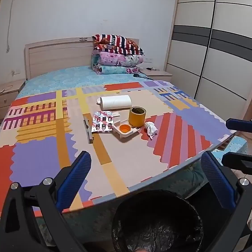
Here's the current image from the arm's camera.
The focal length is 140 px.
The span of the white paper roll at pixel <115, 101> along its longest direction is 10.6 cm.
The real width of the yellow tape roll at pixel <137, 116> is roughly 4.7 cm.
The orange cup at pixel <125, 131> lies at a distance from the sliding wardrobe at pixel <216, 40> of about 197.2 cm.
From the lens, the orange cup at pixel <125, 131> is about 35.9 cm away.
